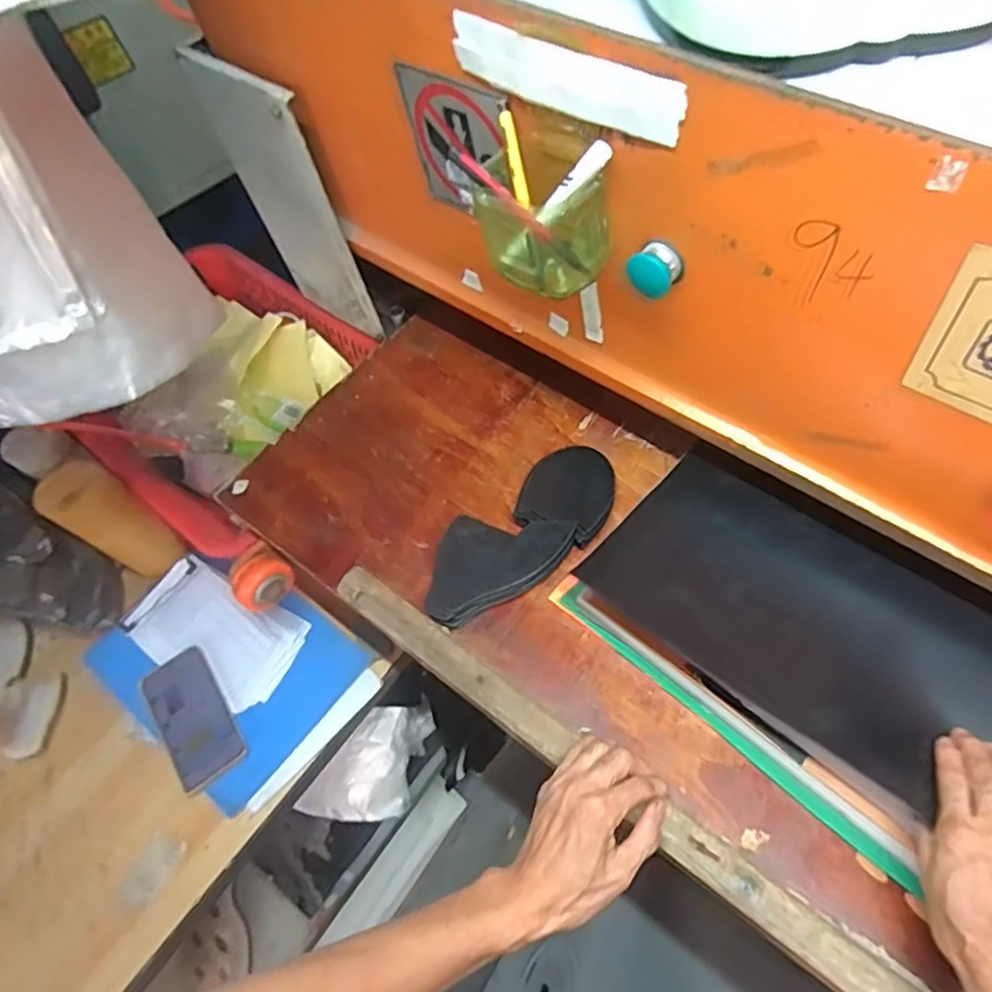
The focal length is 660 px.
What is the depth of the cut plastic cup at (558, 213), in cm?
50.0
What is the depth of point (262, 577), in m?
0.724
